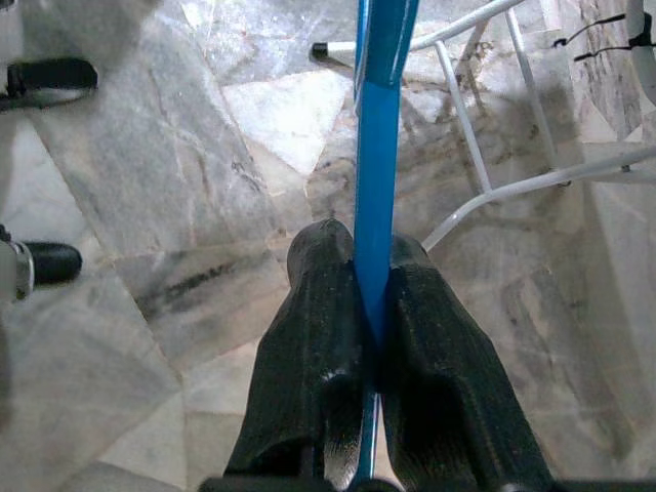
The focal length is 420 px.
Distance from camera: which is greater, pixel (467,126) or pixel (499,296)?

As for pixel (467,126) and pixel (499,296), the farther away is pixel (499,296).

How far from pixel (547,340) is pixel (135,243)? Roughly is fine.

Pixel (135,243) and pixel (547,340) sit about 104 cm from each other.

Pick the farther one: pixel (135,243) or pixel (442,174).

From the camera's viewpoint, the farther of pixel (135,243) and pixel (442,174) is pixel (442,174).

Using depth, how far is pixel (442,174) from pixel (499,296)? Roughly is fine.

In the real scene, pixel (442,174) and pixel (499,296) are separated by 34 cm, point to point.

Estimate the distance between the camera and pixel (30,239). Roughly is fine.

The image puts pixel (30,239) at a depth of 66 cm.

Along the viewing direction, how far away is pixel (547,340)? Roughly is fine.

In this image, the depth of pixel (547,340) is roughly 112 cm.

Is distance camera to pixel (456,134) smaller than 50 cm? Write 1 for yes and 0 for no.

0

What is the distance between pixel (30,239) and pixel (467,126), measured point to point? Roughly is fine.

Straight-line distance, pixel (30,239) to pixel (467,126): 79 cm.

